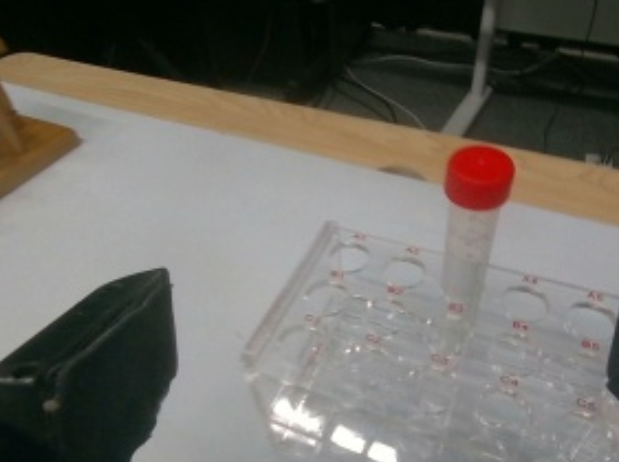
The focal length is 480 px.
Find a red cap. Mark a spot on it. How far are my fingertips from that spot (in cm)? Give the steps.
Where the fingertips would meet: at (380, 291), depth ≈ 11.2 cm
Red cap: at (481, 170), depth ≈ 14.6 cm
Forward = object depth - fingertip depth = 14.6 - 11.2 = 3.4 cm
Right of the fingertips ≈ 3.3 cm
Down from the fingertips ≈ -3.5 cm
Distance = √(forward² + right² + down²) = √(3.4² + 3.3² + (-3.5)²) = 5.9 cm
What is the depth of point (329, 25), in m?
1.561
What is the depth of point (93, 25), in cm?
139.7
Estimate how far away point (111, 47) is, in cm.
144.6
